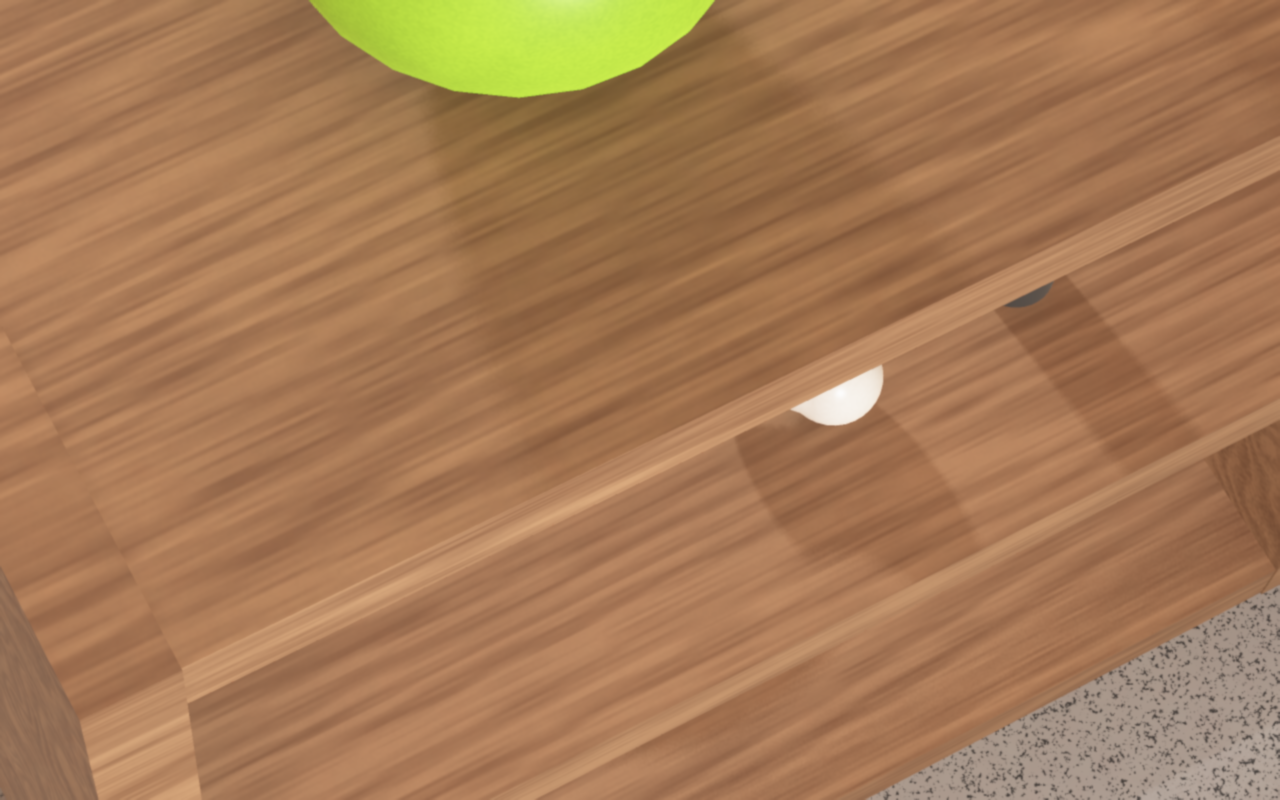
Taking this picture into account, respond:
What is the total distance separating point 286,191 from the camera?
0.544m

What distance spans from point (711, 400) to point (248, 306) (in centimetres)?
7.3

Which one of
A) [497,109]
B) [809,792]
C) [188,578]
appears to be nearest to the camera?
[188,578]

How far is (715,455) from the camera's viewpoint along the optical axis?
0.699m

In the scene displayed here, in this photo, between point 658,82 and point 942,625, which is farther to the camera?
point 942,625

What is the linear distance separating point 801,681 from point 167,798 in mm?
307

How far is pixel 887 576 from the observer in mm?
692

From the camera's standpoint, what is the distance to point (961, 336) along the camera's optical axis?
2.342ft

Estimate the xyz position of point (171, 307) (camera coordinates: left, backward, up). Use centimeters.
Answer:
(7.2, -53.5, 1.4)

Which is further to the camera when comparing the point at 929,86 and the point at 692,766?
the point at 692,766

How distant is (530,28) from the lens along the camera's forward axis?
0.506m

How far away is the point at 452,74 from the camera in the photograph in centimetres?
51.8

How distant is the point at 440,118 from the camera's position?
0.551 m

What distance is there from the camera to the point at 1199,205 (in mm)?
571

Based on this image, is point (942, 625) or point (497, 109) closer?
point (497, 109)

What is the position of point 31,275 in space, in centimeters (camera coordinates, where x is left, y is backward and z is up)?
(9.3, -53.5, 1.9)

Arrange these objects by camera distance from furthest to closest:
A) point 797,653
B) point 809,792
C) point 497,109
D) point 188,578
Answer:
point 809,792, point 797,653, point 497,109, point 188,578

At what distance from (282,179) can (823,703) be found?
13.13 inches

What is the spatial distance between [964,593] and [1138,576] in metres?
0.044

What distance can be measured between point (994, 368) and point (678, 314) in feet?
0.603

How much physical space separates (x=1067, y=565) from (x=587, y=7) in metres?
0.388

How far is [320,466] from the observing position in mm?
526

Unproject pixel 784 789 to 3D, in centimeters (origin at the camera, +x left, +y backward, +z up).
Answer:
(-3.5, -83.4, -9.3)
